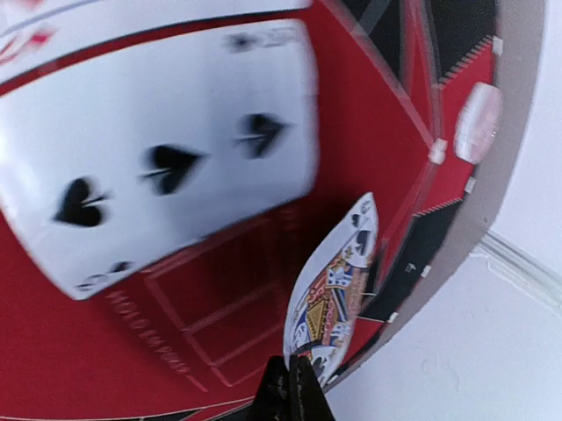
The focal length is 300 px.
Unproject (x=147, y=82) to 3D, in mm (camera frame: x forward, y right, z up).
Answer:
(58, -31, 28)

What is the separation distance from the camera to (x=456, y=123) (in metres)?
0.163

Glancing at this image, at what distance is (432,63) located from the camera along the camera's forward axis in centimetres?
12.0

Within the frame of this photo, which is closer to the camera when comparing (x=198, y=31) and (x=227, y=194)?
(x=198, y=31)

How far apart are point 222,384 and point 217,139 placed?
14.1cm

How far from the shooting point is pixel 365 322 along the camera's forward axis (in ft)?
0.762

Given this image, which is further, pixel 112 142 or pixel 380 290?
pixel 380 290

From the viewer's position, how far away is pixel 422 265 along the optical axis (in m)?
0.255

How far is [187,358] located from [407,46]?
0.165 m

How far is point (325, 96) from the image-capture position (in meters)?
0.094

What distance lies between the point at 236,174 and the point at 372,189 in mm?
77

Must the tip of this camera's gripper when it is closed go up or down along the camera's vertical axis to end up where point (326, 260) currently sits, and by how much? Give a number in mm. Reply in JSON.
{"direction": "up", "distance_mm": 34}

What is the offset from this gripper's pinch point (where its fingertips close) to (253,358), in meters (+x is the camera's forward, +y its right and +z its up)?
(0.058, -0.019, -0.028)

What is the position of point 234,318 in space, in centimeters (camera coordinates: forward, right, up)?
(12.2, -2.2, -4.8)

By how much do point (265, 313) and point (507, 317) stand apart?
485 millimetres

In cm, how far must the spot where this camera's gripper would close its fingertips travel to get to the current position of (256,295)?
3.8

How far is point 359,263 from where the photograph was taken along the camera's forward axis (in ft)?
0.438

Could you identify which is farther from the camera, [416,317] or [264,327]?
[416,317]

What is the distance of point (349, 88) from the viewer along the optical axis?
9.8 centimetres

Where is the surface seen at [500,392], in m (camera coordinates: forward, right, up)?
(0.298, 0.314, -0.270)

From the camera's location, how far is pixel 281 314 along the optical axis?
0.469 ft

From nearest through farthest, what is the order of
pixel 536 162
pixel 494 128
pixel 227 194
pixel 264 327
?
pixel 227 194
pixel 264 327
pixel 494 128
pixel 536 162

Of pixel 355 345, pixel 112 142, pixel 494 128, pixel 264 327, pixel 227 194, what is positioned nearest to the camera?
pixel 112 142

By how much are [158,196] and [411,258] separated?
8.05 inches

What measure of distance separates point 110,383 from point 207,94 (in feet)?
0.394

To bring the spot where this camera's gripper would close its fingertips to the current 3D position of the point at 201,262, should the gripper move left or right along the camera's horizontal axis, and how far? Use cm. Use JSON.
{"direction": "left", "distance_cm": 3.0}

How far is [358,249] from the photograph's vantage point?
0.129 metres
